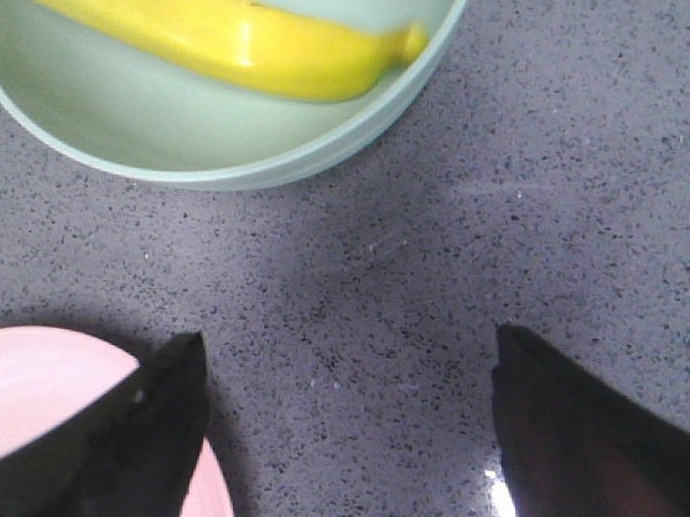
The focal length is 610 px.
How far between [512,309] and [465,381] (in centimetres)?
3.7

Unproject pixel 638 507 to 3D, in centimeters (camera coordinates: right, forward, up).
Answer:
(3.1, 6.7, -2.7)

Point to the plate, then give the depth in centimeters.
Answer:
(22,390), 28.2 centimeters

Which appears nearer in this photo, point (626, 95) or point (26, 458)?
point (26, 458)

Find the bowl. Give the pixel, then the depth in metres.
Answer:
[197, 142], 0.263 metres

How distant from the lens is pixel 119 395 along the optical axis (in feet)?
0.288

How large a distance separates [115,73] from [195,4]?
5.1 cm

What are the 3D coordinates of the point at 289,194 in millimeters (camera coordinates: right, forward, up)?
(-26, 286, 30)

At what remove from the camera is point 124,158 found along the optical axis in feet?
0.698

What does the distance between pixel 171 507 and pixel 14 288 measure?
0.238m

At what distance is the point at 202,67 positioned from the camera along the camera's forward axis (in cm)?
25.0

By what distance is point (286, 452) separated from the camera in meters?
0.266

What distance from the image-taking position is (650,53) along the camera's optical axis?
274 mm

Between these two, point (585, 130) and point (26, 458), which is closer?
point (26, 458)

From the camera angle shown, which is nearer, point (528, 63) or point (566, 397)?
point (566, 397)

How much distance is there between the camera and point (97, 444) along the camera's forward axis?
0.074m

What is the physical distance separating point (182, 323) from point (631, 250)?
0.655 ft

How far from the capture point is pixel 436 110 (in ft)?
0.932

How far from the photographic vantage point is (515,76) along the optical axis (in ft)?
0.924
